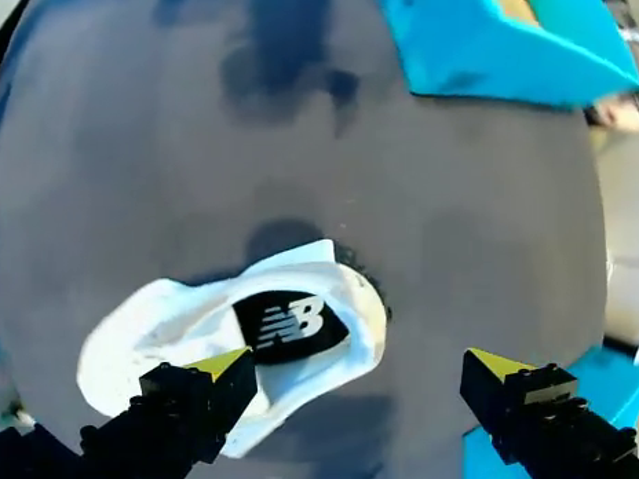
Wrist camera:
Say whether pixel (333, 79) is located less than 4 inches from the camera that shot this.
No.
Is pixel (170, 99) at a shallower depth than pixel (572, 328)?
Yes.
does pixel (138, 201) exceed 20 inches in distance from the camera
No.
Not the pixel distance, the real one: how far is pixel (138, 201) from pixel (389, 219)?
9.2 inches.
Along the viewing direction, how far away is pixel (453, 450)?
10.9 inches.
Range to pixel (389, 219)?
10.1 inches.
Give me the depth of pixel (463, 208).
10.4 inches.
